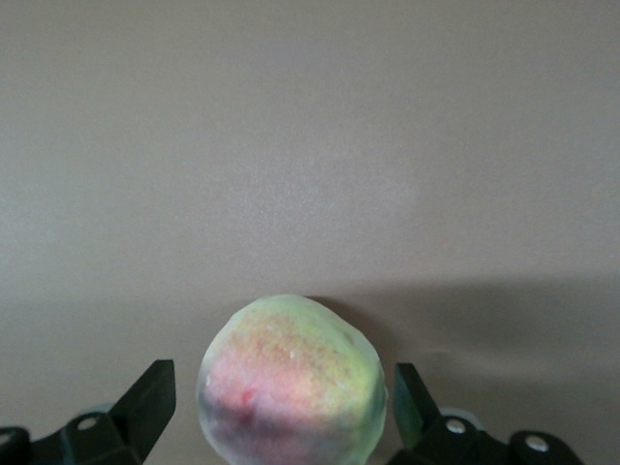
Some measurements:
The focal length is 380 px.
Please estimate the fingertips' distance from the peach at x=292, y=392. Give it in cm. 3.9 centimetres
